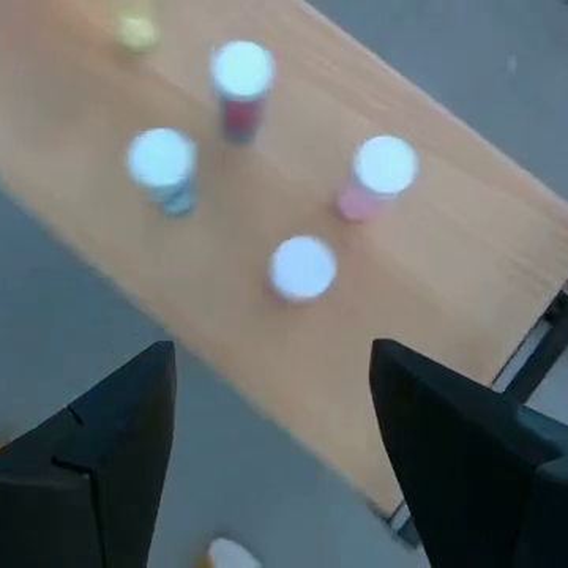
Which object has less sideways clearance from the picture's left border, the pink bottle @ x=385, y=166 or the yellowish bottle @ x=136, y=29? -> the yellowish bottle
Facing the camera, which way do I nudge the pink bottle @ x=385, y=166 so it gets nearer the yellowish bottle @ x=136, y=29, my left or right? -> right
